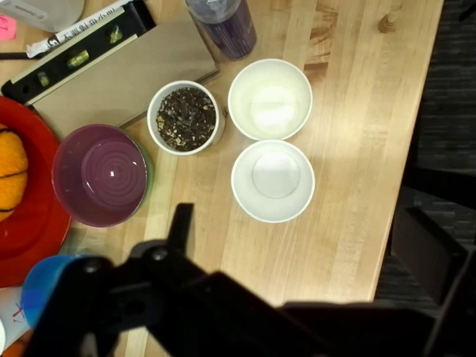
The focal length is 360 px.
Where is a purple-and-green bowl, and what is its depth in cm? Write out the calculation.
Pixel: (102, 164)
Edges: (61, 143), (138, 208)
Span in pixels = sqrt((138 - 61)^2 + (208 - 143)^2) = 101 px
Physical span: about 11.8 cm
Depth = focal length * physical span / span in pixels = 360 * 11.8 / 101 = 42.1 cm
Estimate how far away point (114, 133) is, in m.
0.43
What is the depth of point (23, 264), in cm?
49.2
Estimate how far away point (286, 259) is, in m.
0.44
